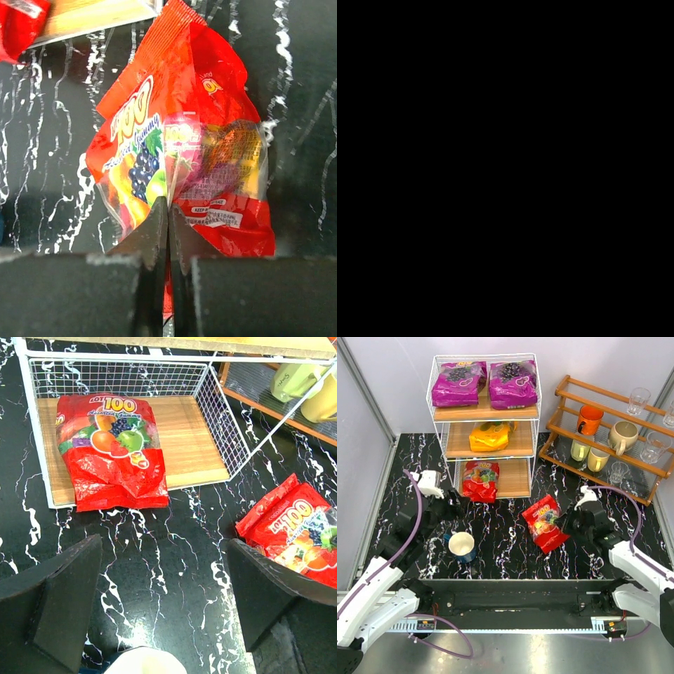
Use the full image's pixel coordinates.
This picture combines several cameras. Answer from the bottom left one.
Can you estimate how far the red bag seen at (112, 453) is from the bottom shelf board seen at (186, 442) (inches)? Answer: Approx. 6.5 in.
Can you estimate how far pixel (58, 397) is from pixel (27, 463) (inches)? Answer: Approx. 5.5 in.
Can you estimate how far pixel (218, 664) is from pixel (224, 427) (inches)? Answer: Approx. 16.3 in.
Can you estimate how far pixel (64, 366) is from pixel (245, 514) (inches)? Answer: Approx. 16.6 in.
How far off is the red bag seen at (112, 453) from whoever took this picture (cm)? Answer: Approx. 36.7 cm.
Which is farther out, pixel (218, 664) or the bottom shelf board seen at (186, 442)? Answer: The bottom shelf board seen at (186, 442).
